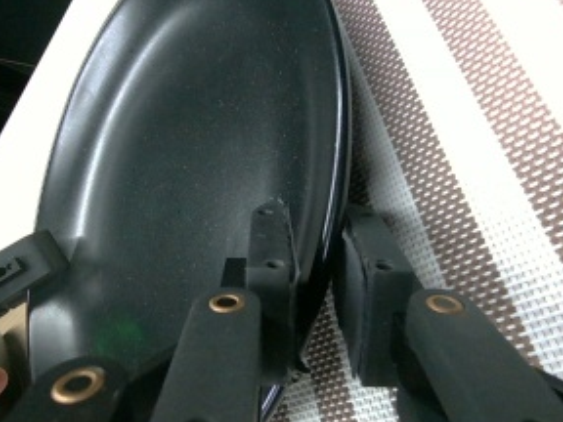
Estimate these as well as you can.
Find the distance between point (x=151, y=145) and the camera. 8.0 in
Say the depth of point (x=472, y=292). 3.6 in
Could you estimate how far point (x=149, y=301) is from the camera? 7.0 in
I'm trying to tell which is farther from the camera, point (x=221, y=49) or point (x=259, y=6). point (x=221, y=49)
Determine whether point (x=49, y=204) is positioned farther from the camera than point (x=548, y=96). yes
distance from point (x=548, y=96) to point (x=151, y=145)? 6.5 in
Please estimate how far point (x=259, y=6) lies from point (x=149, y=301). 4.9 in
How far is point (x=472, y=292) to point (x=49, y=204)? 8.9 in
